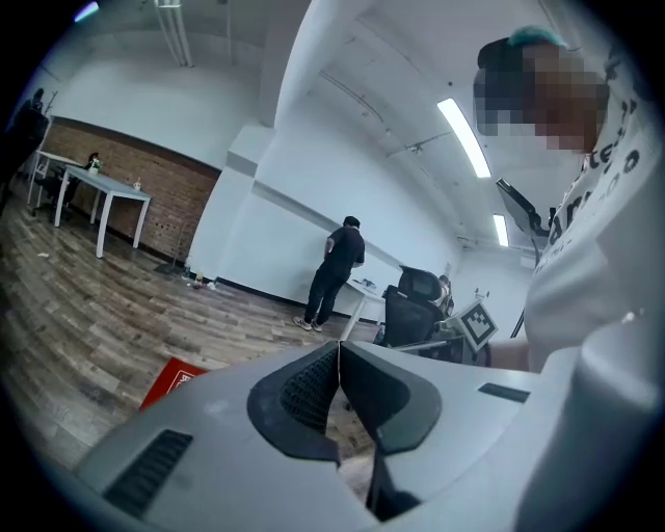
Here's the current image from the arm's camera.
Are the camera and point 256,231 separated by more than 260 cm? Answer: nope
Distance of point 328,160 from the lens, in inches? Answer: Roughly 80.4 in.
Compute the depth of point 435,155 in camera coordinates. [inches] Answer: Depth: 80.9 in.
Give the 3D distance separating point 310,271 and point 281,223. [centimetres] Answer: Estimated: 84.8 cm.
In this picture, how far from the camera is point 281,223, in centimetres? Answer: Roughly 211.0 cm from the viewpoint.
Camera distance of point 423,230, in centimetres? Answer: Maybe 318.2 cm.
